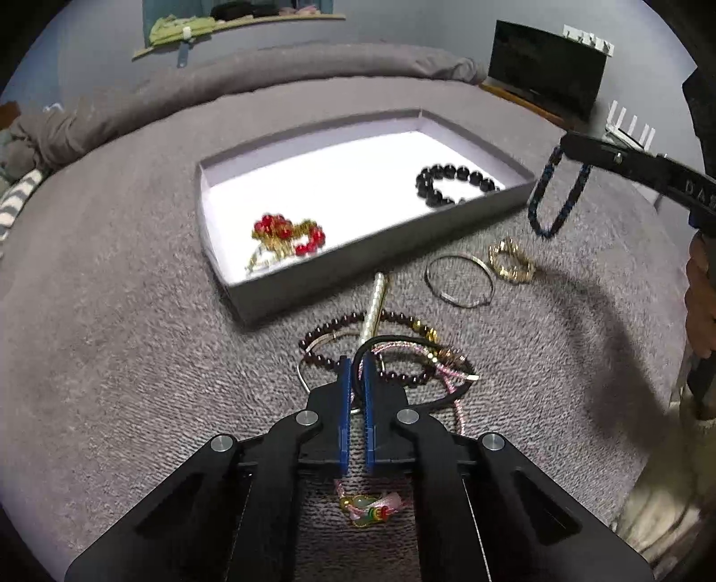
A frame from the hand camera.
1. At what distance from the camera does the pearl hair clip at (375, 309) appear? Use a full sentence.
From the viewpoint of this photo, the pearl hair clip at (375, 309) is 16.0 cm away.
2. For this image, determine the depth of point (507, 378). Tell me briefly.
The camera's distance to point (507, 378) comes out to 13.1 cm.
3. Could you estimate how far the grey box at (313, 286) is from the camera? Use a full sentence.
The camera is separated from the grey box at (313, 286) by 15.8 cm.
4. Depth estimate for point (406, 187), please. Tell me briefly.
The camera is separated from point (406, 187) by 23.9 cm.
5. How much distance separates the camera from the green charm at (372, 511)? Use a full sentence.
Measured from the camera, the green charm at (372, 511) is 9.0 cm away.
6. Work out how far point (175, 210) is from the camera's viewpoint. Tell me briefly.
The camera sees point (175, 210) at a depth of 21.8 cm.
